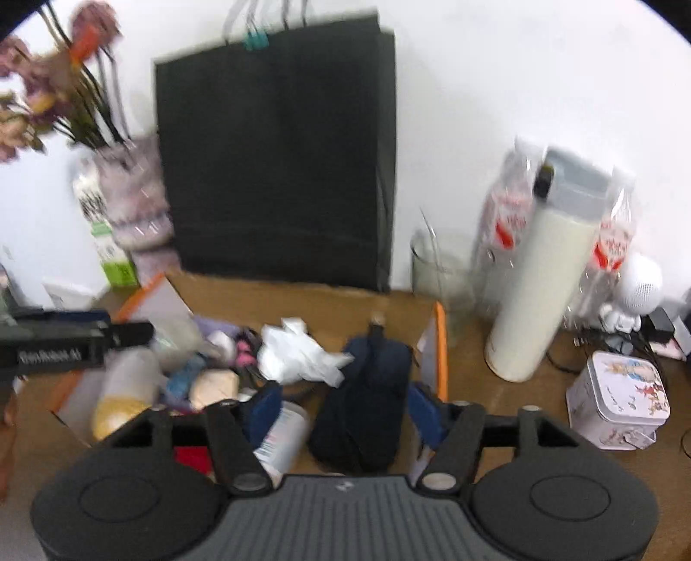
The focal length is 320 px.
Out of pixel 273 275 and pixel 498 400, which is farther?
pixel 273 275

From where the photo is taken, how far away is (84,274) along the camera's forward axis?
66.2cm

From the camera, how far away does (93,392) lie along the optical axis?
0.24 metres

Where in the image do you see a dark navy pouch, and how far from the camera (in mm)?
(367, 401), 262 mm

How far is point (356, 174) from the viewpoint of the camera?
0.25 m

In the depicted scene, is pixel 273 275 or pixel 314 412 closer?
pixel 314 412

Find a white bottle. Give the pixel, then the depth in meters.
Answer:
(544, 293), 0.237 meters

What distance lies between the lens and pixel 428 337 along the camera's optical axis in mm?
313

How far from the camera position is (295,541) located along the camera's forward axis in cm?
4.1

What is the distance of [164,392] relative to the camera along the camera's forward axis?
263 millimetres

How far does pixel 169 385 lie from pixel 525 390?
13.98 inches

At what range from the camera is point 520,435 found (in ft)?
0.23

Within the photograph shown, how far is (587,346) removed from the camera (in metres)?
0.33

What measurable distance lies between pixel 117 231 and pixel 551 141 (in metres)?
0.55

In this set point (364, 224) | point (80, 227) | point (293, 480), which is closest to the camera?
point (293, 480)

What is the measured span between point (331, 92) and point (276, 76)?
55mm

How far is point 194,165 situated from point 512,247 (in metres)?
0.34

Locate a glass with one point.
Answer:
(440, 268)

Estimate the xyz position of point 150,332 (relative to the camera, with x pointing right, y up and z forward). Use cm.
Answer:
(-12.7, -1.4, 17.8)

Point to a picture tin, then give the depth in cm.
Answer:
(618, 397), 20.8 cm

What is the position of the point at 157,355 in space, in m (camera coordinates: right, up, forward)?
(-0.182, -0.043, 0.267)
